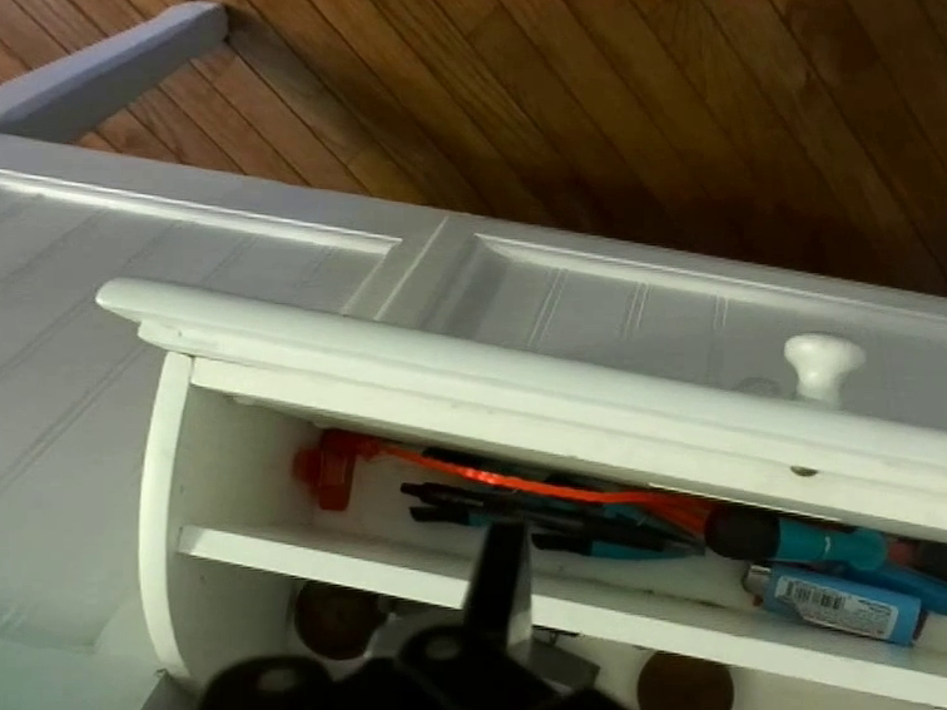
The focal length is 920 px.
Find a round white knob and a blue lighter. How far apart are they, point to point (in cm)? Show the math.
Round white knob: at (824, 363), depth ≈ 32.6 cm
Blue lighter: at (841, 604), depth ≈ 45.0 cm
Offset in the image plane ≈ 11.3 cm
Depth offset = 45.0 - 32.6 = 12.4 cm
Distance = √(offset in the image plane² + depth offset²) = √(11.3² + 12.4²) = 16.8 cm
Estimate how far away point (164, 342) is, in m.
0.325
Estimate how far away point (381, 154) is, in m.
1.204
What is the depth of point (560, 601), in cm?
34.7
